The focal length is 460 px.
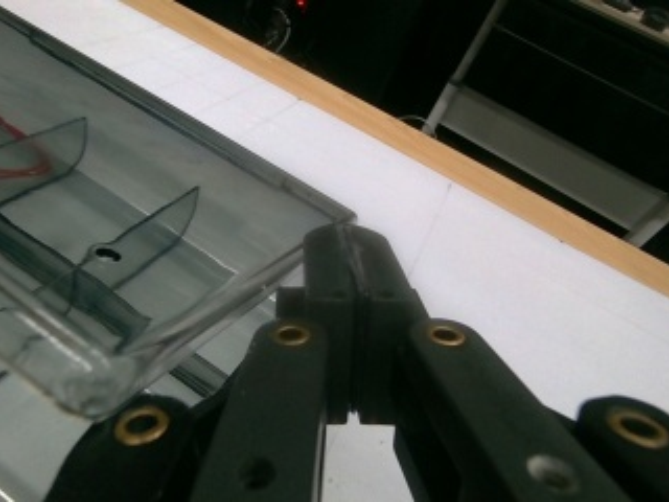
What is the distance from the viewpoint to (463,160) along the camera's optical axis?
0.39m

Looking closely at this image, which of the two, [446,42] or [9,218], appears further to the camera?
[446,42]

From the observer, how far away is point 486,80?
147.1 centimetres

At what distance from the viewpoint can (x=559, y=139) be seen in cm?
148.8

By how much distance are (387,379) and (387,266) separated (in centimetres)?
2.3

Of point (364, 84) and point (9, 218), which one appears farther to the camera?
point (364, 84)

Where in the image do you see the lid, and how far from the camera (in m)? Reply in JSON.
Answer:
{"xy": [74, 157], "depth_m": 0.184}

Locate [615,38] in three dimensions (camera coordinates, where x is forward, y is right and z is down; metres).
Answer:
(0.851, 0.506, -0.384)

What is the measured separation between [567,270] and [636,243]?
144.2 centimetres

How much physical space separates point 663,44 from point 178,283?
0.99m

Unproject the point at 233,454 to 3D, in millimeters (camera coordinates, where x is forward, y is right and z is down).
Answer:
(50, -11, 23)

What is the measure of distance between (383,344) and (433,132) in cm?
158.8

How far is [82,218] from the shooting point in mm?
174

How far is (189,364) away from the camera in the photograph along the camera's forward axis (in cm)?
13.9

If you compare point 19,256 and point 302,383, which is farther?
point 19,256

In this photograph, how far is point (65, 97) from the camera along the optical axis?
18.0cm

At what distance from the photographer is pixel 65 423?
12.1 cm

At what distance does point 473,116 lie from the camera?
1.54 meters
